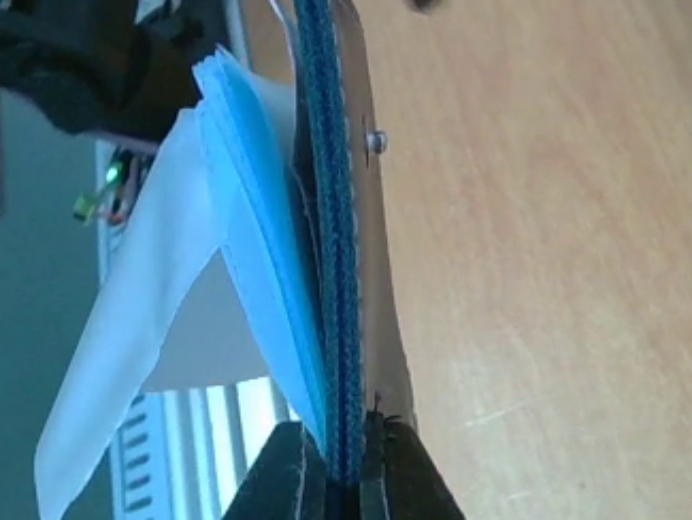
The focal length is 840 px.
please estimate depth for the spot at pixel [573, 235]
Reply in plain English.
358 millimeters or so.
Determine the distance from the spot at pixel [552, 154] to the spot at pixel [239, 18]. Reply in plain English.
243 millimeters
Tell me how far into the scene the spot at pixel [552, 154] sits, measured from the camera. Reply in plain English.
Around 373 millimeters.
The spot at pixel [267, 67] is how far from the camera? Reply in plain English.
I'd say 495 millimeters.
